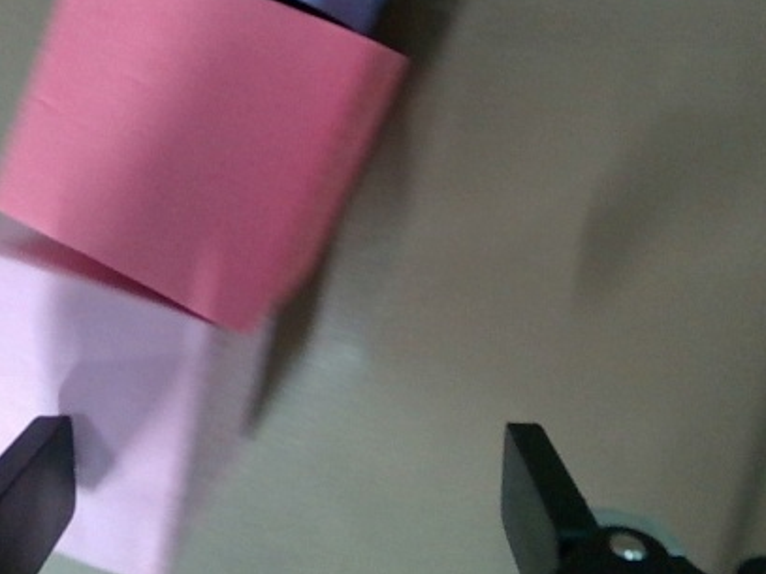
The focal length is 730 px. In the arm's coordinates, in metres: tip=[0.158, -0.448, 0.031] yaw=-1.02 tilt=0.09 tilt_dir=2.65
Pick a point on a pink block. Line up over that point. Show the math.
Pink block: pixel (198, 123)
Where the gripper would land: (310, 383)
Error right in the image ~ -0.013 m
Error up in the image ~ 0.077 m
Image right, in the arm's axes = (cos(yaw), sin(yaw)) = (cos(-1.02), sin(-1.02)) = (0.523, -0.852)
Image up, in the arm's axes = (-sin(yaw), cos(yaw)) = (0.852, 0.523)
Move = error right * image right + error up * image up = -0.013 * (0.523, -0.852) + 0.077 * (0.852, 0.523) = (0.059, 0.051) m
Goal = tip + move = (0.158, -0.448) + (0.059, 0.051) = (0.217, -0.397) m
Distance to move = sqrt(0.059**2 + 0.051**2) = 0.078 m
Lined up before moving (within 0.02 m)? 0.078 >= 0.02, so no
